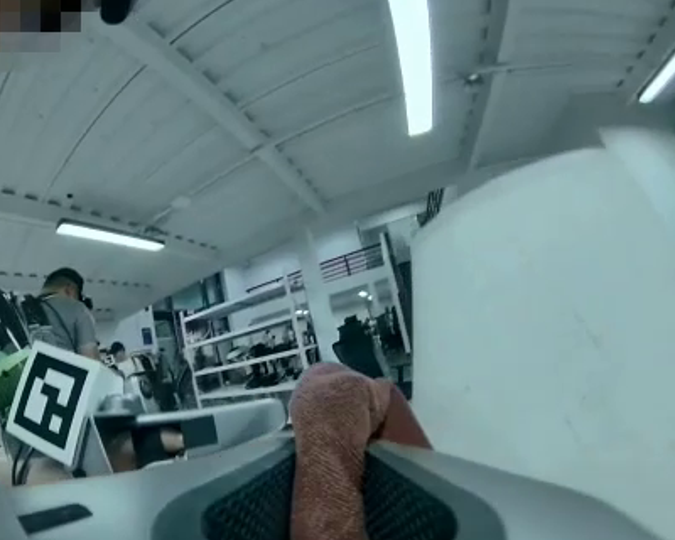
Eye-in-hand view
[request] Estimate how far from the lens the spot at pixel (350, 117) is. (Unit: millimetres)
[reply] 2174 mm.
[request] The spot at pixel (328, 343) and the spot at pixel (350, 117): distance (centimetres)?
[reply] 246.5 cm.
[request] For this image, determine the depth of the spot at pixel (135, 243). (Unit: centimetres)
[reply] 229.9 cm.
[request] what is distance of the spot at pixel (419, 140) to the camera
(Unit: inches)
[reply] 104.2 in.
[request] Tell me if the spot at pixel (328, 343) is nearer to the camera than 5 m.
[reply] Yes.
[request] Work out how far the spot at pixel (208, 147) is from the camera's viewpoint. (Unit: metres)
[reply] 2.052 m.
